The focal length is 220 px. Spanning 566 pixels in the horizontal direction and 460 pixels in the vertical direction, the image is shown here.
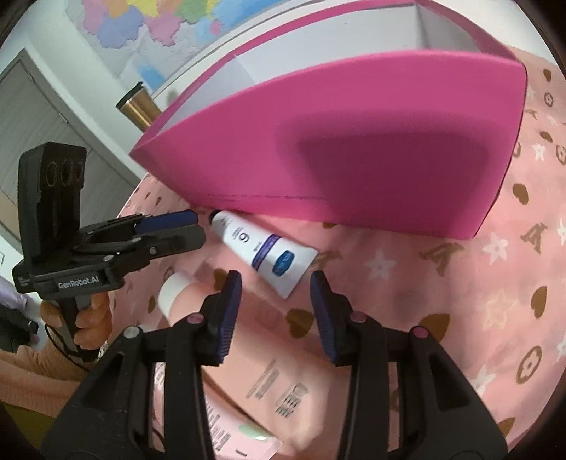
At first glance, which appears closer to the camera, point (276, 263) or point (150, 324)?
point (276, 263)

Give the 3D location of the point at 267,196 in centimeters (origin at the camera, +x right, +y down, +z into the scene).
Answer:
(-0.5, -1.8, 14.4)

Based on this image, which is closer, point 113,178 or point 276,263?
point 276,263

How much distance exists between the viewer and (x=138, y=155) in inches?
6.80

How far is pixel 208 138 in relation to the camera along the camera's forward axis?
0.353 feet

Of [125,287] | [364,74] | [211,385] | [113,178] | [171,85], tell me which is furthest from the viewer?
[113,178]

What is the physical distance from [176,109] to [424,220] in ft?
0.904

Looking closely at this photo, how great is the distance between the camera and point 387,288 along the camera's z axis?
103 millimetres

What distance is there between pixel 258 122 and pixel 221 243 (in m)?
0.124

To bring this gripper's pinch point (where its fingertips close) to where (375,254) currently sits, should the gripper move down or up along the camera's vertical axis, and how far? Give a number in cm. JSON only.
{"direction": "up", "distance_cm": 1.9}

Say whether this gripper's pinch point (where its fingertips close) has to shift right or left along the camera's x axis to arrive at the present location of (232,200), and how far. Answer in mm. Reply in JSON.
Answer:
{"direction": "left", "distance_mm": 36}

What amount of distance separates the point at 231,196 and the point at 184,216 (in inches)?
1.99

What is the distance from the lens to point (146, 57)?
14.40 inches

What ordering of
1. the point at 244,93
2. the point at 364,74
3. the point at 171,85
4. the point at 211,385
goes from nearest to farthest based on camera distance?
the point at 364,74
the point at 244,93
the point at 211,385
the point at 171,85

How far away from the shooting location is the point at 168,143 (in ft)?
0.419

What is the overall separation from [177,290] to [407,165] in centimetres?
14.7

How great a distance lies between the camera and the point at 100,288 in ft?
0.292

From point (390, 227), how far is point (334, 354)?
80 millimetres

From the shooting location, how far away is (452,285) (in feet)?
0.274

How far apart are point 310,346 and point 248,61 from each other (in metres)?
0.371

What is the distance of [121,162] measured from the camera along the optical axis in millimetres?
1119

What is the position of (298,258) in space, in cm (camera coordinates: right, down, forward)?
(1.4, 2.2, 13.4)

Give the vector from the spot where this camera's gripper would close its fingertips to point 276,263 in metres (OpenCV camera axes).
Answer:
(0.000, -0.011, 0.006)

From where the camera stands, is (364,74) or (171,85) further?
(171,85)

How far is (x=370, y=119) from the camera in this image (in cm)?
6.1

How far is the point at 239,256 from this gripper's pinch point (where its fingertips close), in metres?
0.048

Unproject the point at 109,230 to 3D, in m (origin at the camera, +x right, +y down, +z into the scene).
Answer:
(-0.148, 0.007, 0.155)
